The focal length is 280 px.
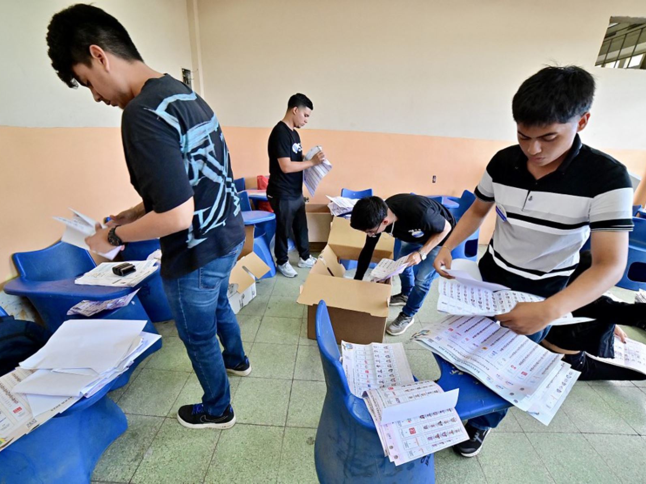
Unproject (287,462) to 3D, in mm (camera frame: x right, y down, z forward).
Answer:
(-145, 912, 1140)

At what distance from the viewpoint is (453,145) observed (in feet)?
10.6

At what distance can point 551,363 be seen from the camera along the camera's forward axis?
0.73 m

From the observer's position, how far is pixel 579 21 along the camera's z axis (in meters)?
2.81

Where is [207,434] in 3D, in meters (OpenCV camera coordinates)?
(-0.51, 0.87, 1.24)

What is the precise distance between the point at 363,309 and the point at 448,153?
2.54 metres

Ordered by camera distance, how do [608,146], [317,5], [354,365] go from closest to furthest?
[354,365], [317,5], [608,146]

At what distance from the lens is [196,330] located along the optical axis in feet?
3.35

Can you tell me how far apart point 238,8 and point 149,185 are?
3.03 m

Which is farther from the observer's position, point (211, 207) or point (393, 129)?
point (393, 129)

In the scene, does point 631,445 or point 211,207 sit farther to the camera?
point 631,445

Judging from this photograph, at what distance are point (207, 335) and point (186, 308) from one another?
0.15 m

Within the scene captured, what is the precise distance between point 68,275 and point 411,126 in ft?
10.8

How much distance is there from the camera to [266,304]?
2.23 metres

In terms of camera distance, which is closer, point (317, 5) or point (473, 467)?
point (473, 467)

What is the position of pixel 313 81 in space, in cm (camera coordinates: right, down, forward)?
(-10, -173, 297)

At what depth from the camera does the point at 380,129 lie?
10.3 feet

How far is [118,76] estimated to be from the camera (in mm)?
765

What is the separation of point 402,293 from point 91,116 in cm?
253

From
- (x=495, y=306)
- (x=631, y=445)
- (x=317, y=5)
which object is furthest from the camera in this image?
(x=317, y=5)

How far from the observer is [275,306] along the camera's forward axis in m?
2.20

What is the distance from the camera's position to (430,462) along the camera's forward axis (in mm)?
894

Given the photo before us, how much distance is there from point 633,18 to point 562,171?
3944 millimetres
